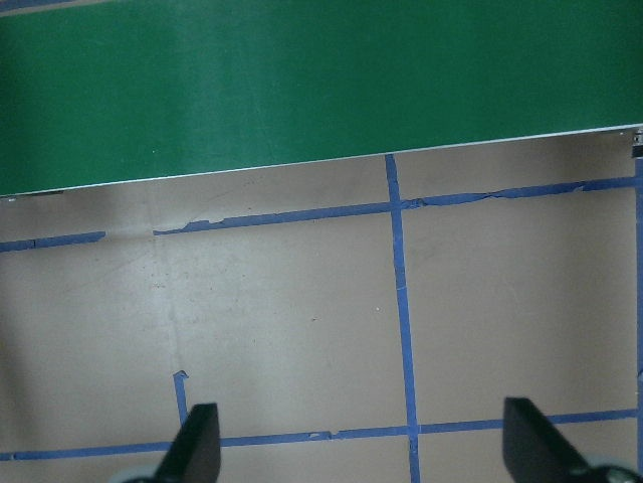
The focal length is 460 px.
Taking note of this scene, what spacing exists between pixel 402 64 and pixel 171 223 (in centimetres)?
27.6

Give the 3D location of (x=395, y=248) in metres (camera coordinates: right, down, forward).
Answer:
(0.071, 0.007, 0.474)

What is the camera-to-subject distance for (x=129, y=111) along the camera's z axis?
0.39 metres

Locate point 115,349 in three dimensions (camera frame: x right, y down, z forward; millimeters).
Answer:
(-230, 119, 506)

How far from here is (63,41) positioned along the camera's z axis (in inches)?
15.31

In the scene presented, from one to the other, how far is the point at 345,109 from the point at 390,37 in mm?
68

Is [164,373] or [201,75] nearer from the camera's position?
[201,75]

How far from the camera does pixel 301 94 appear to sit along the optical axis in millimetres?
386

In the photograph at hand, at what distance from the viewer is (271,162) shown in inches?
15.47

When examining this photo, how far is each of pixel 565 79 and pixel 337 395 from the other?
369 millimetres

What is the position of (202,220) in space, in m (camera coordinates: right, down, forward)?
(-0.127, -0.021, 0.481)

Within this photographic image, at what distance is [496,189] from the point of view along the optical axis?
0.46 metres

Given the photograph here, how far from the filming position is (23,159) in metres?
0.40

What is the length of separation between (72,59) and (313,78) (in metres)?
0.20

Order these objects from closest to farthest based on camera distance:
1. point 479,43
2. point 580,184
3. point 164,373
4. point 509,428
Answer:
point 509,428
point 479,43
point 580,184
point 164,373

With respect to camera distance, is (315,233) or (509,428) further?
(315,233)

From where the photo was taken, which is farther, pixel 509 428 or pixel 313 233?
pixel 313 233

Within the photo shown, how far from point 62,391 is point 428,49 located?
1.691ft

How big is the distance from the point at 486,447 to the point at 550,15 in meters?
0.42

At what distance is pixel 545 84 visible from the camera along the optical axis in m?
0.38

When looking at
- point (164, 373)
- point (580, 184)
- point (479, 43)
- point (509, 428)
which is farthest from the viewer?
point (164, 373)

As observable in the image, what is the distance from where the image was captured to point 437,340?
0.49 m

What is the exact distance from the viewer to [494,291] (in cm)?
47.5
